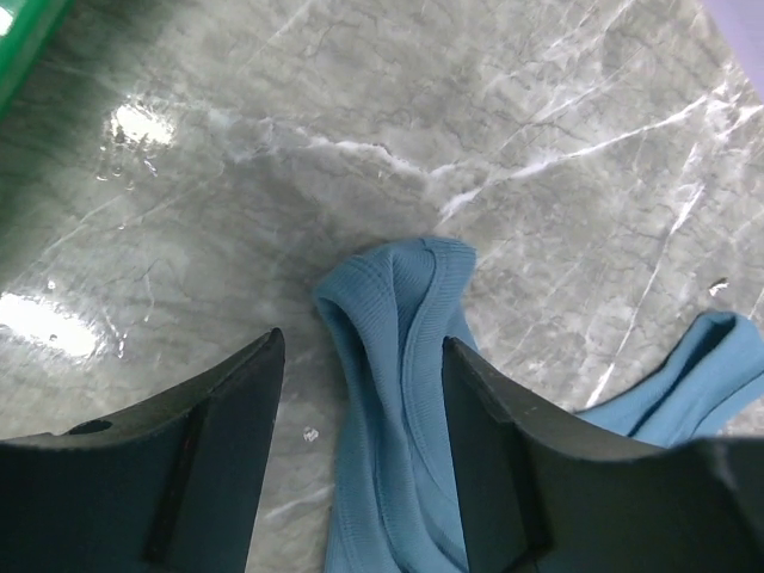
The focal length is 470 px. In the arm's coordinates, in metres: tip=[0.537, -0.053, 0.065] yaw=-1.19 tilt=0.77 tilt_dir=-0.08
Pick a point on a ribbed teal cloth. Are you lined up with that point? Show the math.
Ribbed teal cloth: pixel (388, 305)
Spot straight below the gripper: (325, 315)
Error right in the image ≈ 0.022 m
Error up in the image ≈ 0.005 m
Image right, in the arm's axes = (cos(yaw), sin(yaw)) = (cos(-1.19), sin(-1.19)) = (0.372, -0.928)
Image up, in the arm's axes = (-sin(yaw), cos(yaw)) = (0.928, 0.372)
Move = error right × image right + error up × image up = 0.022 × (0.372, -0.928) + 0.005 × (0.928, 0.372) = (0.013, -0.019) m
New position = tip + move = (0.537, -0.053) + (0.013, -0.019) = (0.550, -0.072) m
Distance to move = √(0.013² + (-0.019)²) = 0.023 m
Lined up (within 0.02 m)? 0.023 ≥ 0.02, so no
